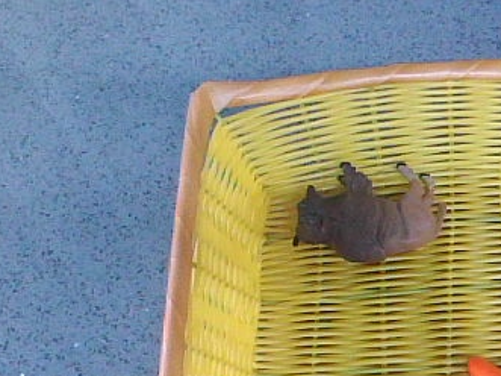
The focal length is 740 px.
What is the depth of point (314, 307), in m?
0.438
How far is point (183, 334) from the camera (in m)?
0.369
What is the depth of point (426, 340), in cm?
42.6
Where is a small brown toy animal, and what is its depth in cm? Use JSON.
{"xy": [370, 228], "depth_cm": 43.4}
